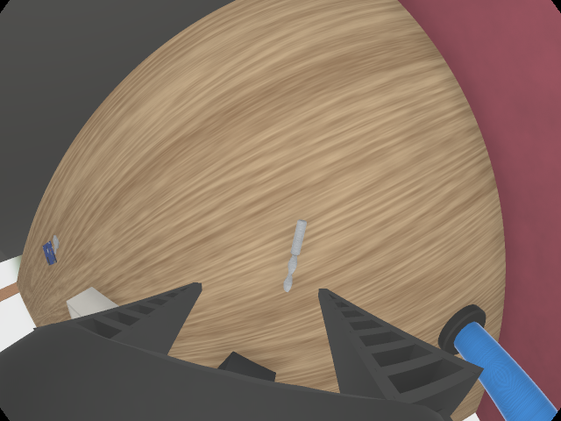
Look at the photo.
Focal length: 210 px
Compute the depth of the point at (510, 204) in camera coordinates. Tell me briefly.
Depth: 16.2 centimeters.
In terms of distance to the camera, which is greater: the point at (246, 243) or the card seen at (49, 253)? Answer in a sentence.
That would be the card seen at (49, 253).
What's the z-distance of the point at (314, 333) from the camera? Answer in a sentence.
It's about 23.7 centimeters away.
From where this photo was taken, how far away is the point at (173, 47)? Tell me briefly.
Estimated at 20.1 centimeters.
